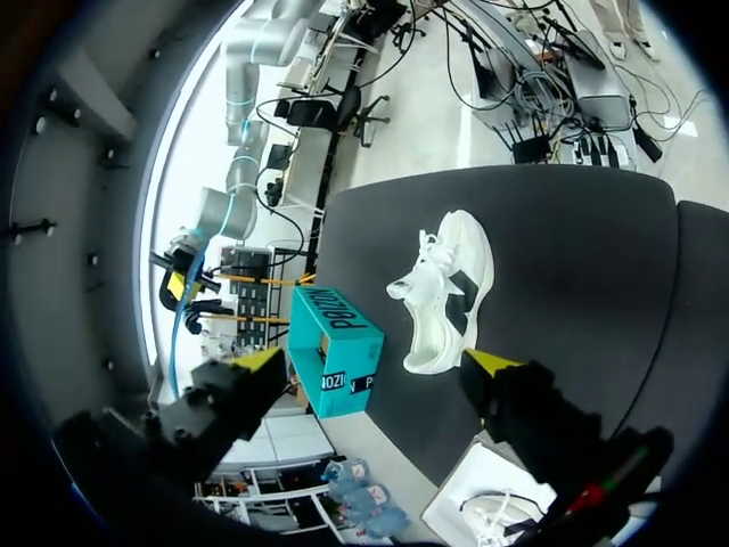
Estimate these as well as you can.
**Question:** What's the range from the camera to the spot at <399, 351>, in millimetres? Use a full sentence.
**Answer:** The estimated depth of the spot at <399, 351> from the camera is 565mm.

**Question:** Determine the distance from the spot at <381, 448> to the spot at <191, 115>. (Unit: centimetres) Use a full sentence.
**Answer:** The distance of the spot at <381, 448> from the spot at <191, 115> is about 453.1cm.

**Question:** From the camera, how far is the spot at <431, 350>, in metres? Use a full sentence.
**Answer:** The z-distance from the camera to the spot at <431, 350> is 0.384m.

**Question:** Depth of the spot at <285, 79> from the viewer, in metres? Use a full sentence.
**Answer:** The spot at <285, 79> lies at roughly 2.545m from the camera.

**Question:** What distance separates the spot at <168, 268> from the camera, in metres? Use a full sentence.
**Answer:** In this image, the depth of the spot at <168, 268> is roughly 0.285m.

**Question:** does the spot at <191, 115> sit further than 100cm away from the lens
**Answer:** yep

